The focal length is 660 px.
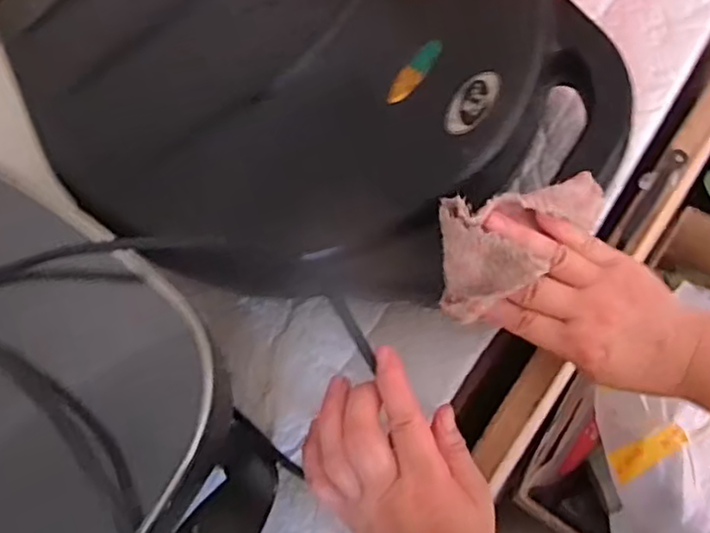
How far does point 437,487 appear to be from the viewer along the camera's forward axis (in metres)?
0.370

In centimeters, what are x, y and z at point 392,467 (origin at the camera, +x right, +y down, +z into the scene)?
(2.3, 10.9, 37.2)

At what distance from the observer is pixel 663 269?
1027 millimetres

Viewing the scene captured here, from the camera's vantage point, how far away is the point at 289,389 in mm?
495

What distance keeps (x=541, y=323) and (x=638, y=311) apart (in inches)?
2.36

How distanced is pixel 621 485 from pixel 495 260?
0.511m

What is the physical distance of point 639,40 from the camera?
1.654 feet

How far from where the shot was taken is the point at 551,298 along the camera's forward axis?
14.68 inches

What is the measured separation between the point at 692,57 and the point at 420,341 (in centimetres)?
31.7

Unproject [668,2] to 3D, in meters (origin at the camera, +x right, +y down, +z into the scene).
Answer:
(0.268, -0.227, 0.512)

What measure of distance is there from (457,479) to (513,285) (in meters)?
0.117

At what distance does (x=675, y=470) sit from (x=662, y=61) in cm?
47.6

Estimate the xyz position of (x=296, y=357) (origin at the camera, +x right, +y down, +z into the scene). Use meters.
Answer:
(-0.037, 0.064, 0.500)

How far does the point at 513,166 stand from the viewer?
42.2cm

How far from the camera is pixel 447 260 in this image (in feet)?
1.239

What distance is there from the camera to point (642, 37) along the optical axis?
50.5 centimetres

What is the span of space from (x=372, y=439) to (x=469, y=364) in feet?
0.363

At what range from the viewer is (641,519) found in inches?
29.58
